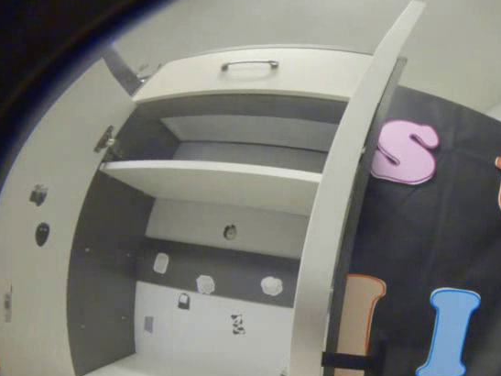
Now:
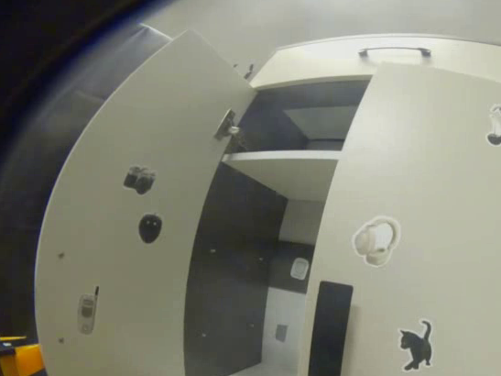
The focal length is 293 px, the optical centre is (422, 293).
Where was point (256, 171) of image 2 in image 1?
[130, 176]
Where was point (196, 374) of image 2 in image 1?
[81, 363]
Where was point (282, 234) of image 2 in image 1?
[149, 232]
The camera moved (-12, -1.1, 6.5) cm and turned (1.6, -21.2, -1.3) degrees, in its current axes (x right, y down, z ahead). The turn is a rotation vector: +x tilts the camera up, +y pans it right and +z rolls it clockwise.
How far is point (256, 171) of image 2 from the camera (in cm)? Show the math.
Same point in image 1: (130, 176)
Lens distortion: too large to triangulate
Depth ≈ 38.9 cm
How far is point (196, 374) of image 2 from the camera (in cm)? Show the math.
Same point in image 1: (81, 363)
Lens distortion: too large to triangulate
Depth ≈ 36.0 cm
